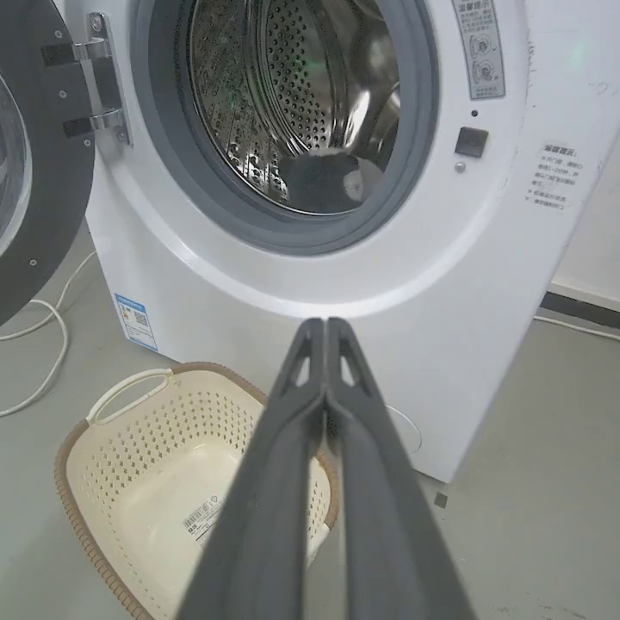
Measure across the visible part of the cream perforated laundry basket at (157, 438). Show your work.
Physical span ≈ 26.0 cm
Opposite edges: (100, 573), (189, 363)
Span in the image = sqrt((189 - 100)^2 + (573 - 363)^2) = 228 px
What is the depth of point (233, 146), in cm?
60.2
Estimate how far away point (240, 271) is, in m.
0.56
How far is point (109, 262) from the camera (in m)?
0.67
